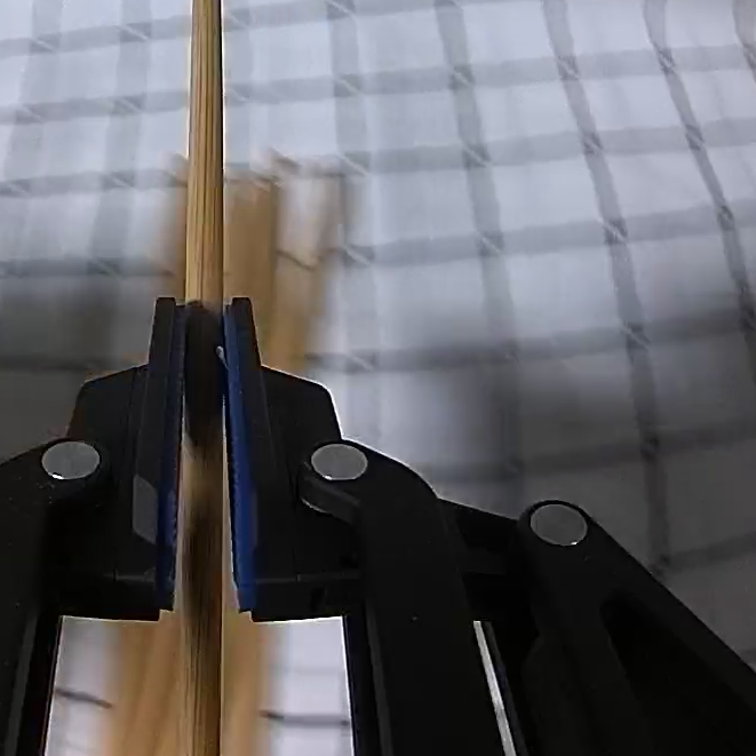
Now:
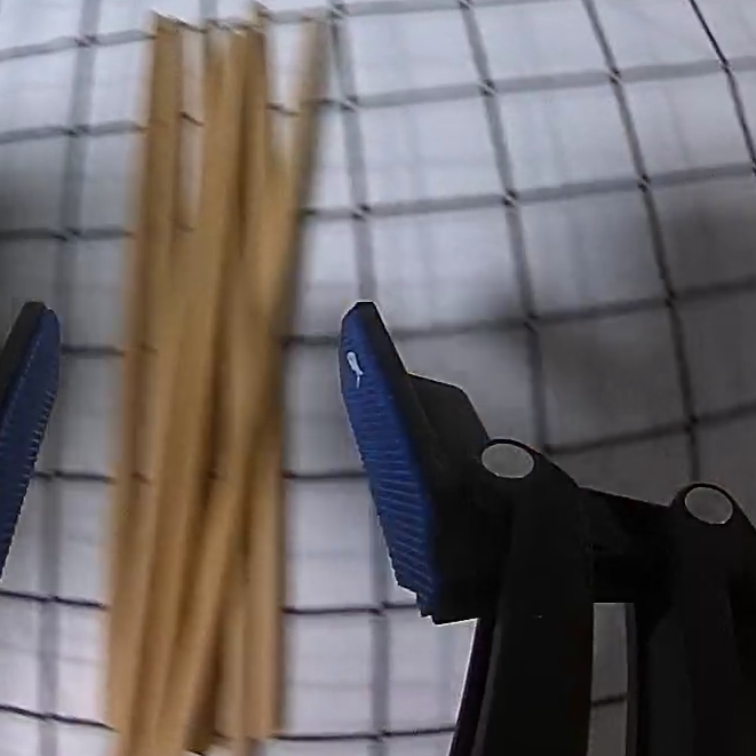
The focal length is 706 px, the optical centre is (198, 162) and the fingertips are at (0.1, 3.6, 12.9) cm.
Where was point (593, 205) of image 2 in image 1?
[583, 359]
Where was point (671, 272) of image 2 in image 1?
[655, 419]
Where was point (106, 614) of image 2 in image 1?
[109, 710]
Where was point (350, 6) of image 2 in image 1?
[365, 156]
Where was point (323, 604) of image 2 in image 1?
[300, 713]
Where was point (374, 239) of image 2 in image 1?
[375, 390]
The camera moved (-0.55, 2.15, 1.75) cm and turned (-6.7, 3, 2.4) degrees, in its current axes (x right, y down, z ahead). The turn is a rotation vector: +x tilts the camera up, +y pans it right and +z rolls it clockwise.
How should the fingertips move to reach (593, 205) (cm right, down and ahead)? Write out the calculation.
Match in image 1: (583, 359)
Lens distortion: too large to triangulate
Depth ≈ 19.3 cm
Right of the camera ≈ 12.2 cm
Down from the camera ≈ 1.3 cm
Offset = (right, down, depth) - fingertips = (12.2, 1.3, 19.3) - (0.1, 3.6, 12.9) = (12.1, -2.3, 6.4) cm
Would the fingertips close on that exact spot? no
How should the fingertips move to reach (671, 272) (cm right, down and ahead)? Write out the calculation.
Match in image 1: (655, 419)
Lens distortion: too large to triangulate
Depth ≈ 17.7 cm
Right of the camera ≈ 14.4 cm
Down from the camera ≈ 3.3 cm
Offset = (right, down, depth) - fingertips = (14.4, 3.3, 17.7) - (0.1, 3.6, 12.9) = (14.3, -0.3, 4.8) cm
Would the fingertips close on that exact spot? no
